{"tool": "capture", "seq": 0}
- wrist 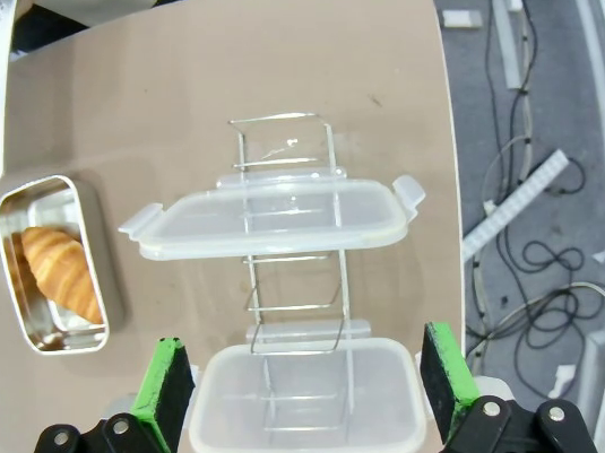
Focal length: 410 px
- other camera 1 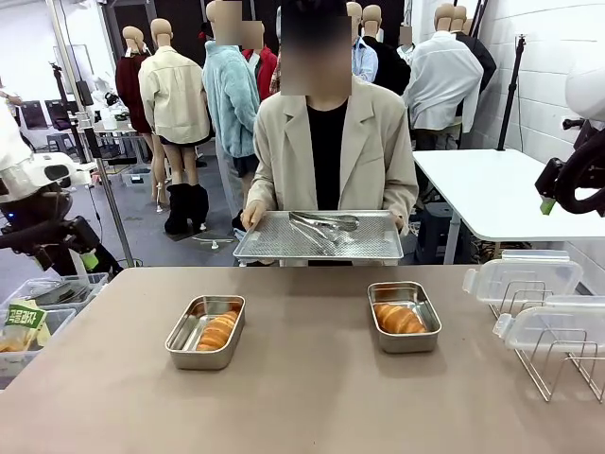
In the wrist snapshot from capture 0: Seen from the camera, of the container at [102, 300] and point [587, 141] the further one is point [587, 141].
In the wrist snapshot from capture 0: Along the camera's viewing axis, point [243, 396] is 333 mm out.
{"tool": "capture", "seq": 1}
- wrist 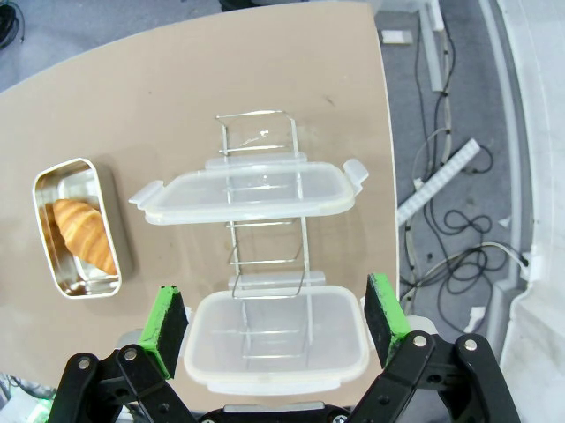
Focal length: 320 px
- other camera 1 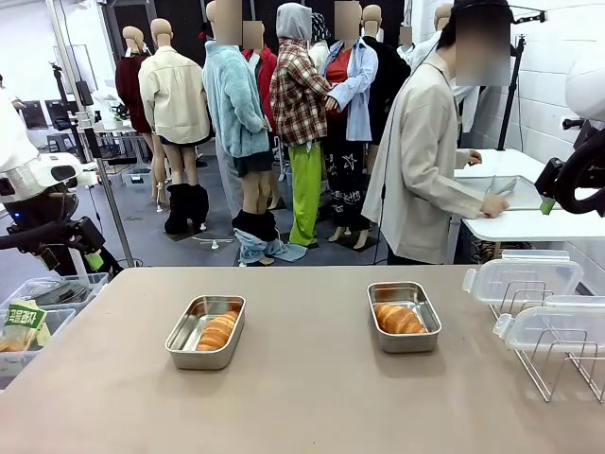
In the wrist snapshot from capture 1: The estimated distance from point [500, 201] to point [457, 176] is 271 mm.
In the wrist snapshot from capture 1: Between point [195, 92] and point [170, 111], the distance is 41 mm.
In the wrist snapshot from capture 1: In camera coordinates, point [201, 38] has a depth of 370 mm.
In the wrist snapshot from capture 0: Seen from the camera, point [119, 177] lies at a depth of 412 mm.
